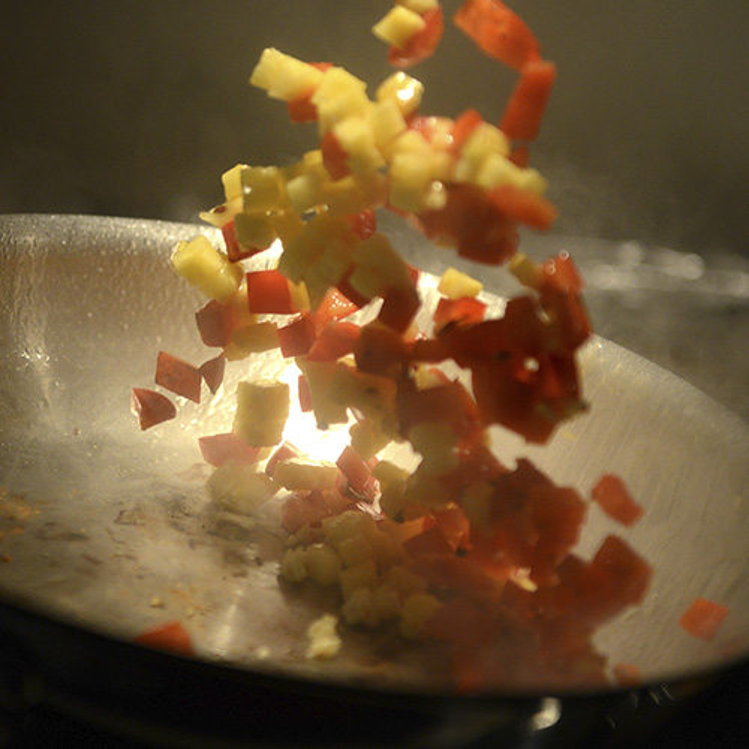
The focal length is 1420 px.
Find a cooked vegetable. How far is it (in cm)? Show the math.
Location: (168, 638)
Edge pixels: (135, 637), (190, 641)
Span in pixels = sqrt((190 - 135)**2 + (641 - 637)**2) = 55 px
True span ~ 1.1 cm
Distance from the camera = focal length * true span / span in pixels = 1420 * 1.1 / 55 = 28.4 cm
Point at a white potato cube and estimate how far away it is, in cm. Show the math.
Location: (285, 75)
Edge pixels: (253, 69), (319, 83)
Span in pixels = sqrt((319 - 253)**2 + (83 - 69)**2) = 67 px
True span ~ 1.6 cm
Distance from the camera = focal length * true span / span in pixels = 1420 * 1.6 / 67 = 33.9 cm
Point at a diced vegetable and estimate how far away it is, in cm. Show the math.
Location: (529, 101)
Edge pixels: (514, 140), (546, 60)
Span in pixels = sqrt((546 - 514)**2 + (140 - 60)**2) = 86 px
True span ~ 1.9 cm
Distance from the camera = focal length * true span / span in pixels = 1420 * 1.9 / 86 = 31.4 cm
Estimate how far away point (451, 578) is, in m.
0.331
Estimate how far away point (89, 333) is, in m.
0.415
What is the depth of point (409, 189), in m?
0.307
